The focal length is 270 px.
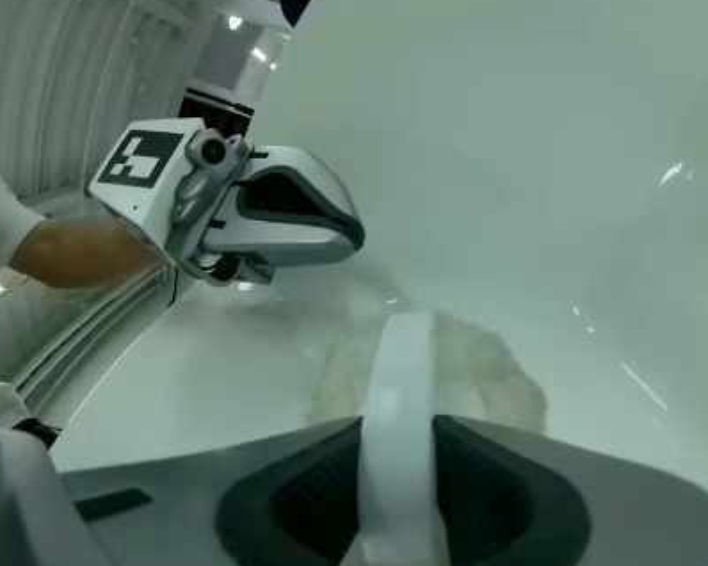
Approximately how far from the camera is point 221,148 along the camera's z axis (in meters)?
0.19

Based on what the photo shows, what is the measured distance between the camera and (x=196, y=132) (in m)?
0.18

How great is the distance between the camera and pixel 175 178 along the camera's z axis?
0.584ft

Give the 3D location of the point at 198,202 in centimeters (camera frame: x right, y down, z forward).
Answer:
(-11.3, -5.7, 18.3)

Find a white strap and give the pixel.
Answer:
(401,422)

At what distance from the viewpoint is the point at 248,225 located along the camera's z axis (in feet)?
0.59

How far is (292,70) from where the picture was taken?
251 mm

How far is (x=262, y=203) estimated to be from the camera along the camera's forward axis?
0.688 feet

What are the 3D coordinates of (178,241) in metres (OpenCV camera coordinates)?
(-0.129, -0.030, 0.187)

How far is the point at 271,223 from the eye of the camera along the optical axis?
176 millimetres

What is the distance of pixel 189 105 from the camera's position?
2700 mm
